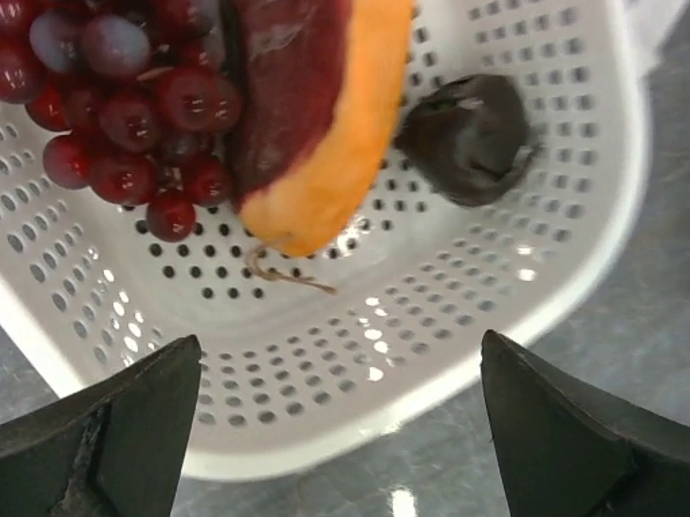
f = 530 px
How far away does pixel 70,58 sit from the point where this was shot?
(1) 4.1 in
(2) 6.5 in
2
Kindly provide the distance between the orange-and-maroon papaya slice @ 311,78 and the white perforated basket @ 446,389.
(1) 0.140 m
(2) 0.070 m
1
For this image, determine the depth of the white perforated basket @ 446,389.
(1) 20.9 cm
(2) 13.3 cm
1
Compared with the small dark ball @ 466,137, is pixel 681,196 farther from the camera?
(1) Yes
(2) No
1
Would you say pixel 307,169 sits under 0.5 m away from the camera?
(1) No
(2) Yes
2
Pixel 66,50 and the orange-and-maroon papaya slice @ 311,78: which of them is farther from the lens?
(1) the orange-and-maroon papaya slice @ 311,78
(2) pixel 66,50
1
